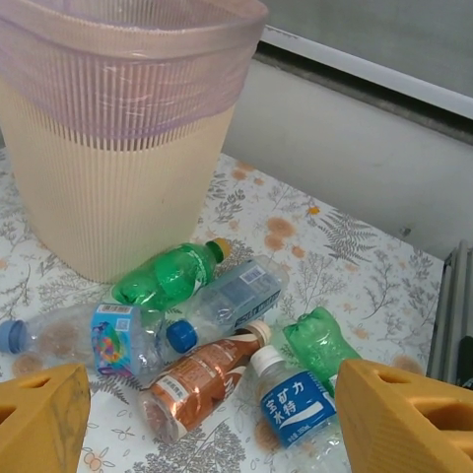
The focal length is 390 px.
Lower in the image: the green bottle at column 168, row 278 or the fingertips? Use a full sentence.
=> The fingertips are lower in the image.
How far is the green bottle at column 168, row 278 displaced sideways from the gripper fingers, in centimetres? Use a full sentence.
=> To line the gripper up with the green bottle at column 168, row 278, it needs to move 5 cm left.
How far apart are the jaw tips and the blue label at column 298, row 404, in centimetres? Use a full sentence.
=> The gap between the jaw tips and the blue label at column 298, row 404 is about 29 cm.
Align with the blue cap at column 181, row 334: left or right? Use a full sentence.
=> Relative to the end effector, the blue cap at column 181, row 334 falls on the left.
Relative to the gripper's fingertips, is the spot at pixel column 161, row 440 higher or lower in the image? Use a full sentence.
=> In the image, the spot at pixel column 161, row 440 appears lower than the gripper's fingertips.
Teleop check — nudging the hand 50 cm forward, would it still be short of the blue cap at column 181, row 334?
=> No.
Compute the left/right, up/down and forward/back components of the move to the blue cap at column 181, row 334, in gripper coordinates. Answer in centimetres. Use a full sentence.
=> Measured from the fingertips in gripper coordinates, the blue cap at column 181, row 334 lies 3 cm left, 19 cm down and 25 cm forward.
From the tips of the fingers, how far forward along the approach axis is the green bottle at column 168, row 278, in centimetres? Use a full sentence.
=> The remaining forward travel before the fingers are even with the green bottle at column 168, row 278 is 30 cm.
